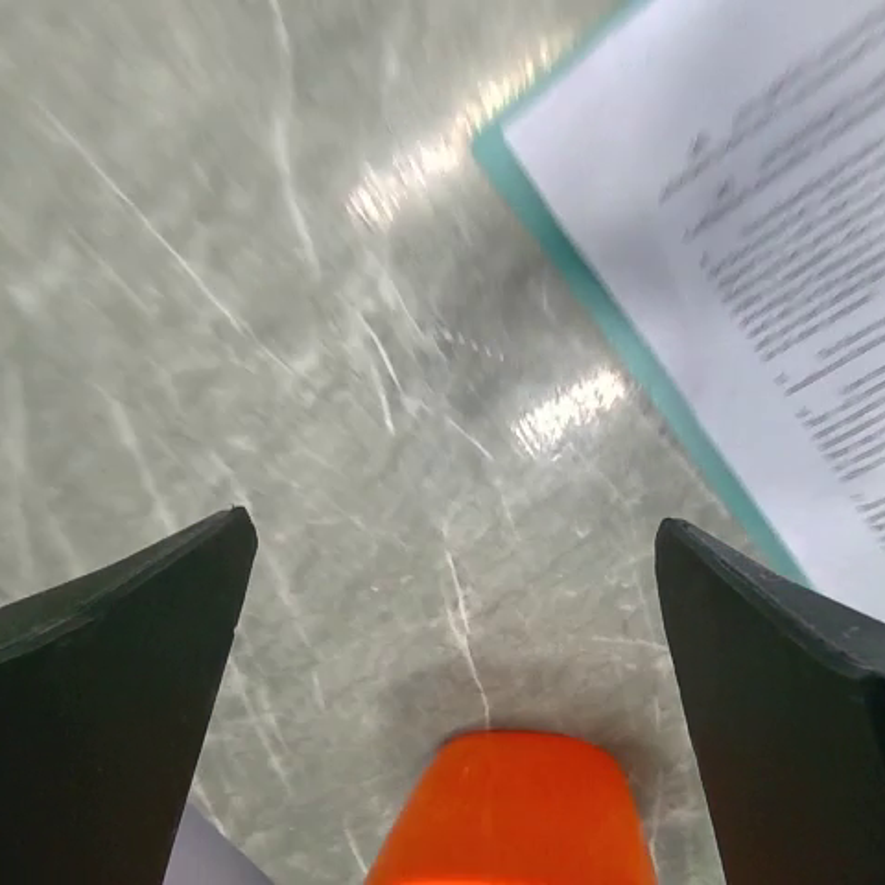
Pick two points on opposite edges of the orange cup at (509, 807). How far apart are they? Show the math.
Physical size: about 8.8 cm
Edges: (402, 807), (637, 807)
Size in pixels = 637 - 402 = 235 px
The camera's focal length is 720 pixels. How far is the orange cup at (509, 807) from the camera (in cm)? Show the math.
Depth = focal length * physical size / size in pixels = 720 * 8.8 / 235 = 27.0 cm
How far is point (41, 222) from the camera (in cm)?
23.1
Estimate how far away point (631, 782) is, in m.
0.29
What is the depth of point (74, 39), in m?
0.21
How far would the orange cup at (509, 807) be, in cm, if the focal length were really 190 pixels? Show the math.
Depth = focal length * physical size / size in pixels = 190 * 8.8 / 235 = 7.1 cm
